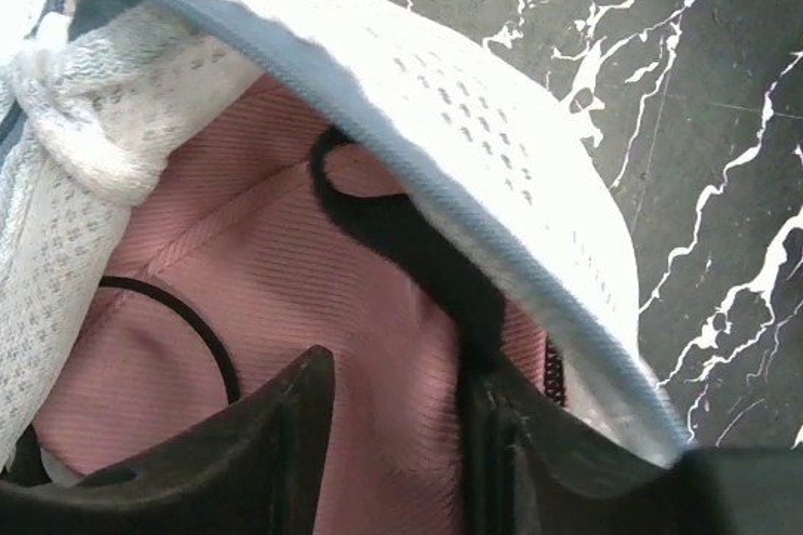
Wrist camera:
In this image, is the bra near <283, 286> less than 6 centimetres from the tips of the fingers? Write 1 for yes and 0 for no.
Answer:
1
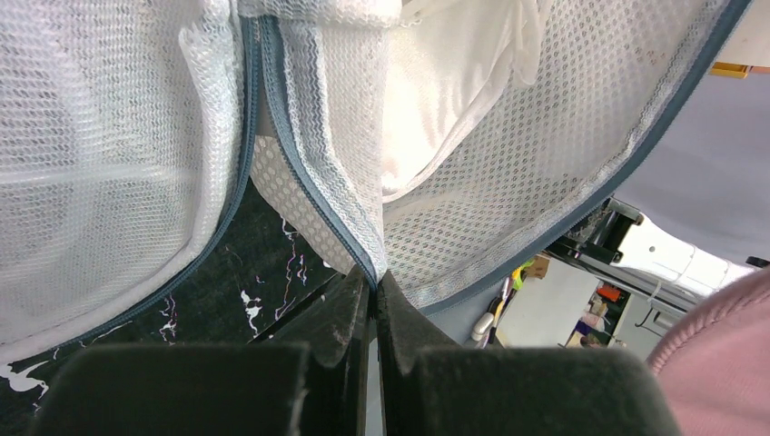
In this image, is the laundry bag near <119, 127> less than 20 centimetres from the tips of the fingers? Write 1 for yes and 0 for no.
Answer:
1
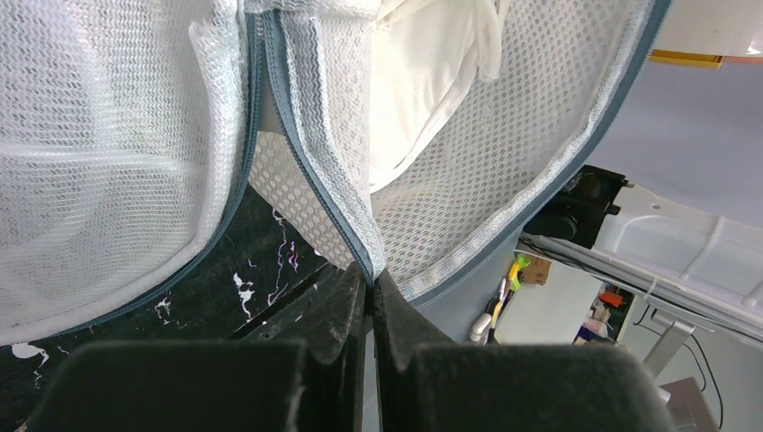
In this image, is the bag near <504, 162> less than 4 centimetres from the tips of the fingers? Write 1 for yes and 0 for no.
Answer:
0
